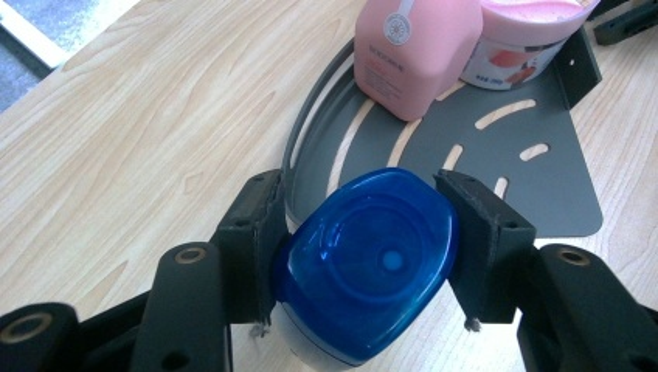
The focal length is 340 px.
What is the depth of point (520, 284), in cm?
7.6
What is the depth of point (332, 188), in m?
0.255
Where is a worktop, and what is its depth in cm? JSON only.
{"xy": [132, 117], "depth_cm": 29.1}
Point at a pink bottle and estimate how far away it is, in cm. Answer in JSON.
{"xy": [412, 53], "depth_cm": 20.4}
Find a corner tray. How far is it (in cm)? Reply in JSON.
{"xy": [545, 186], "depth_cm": 24.5}
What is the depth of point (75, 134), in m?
0.288
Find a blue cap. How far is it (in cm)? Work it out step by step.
Position in the image: (365, 264)
Endpoints: (317, 211), (421, 310)
Size in pixels = √((421 - 317)² + (310 - 211)²) = 144 px
Physical size ≈ 3.4 cm
Depth = focal length · physical size / size in pixels = 340 · 3.4 / 144 = 8.0 cm
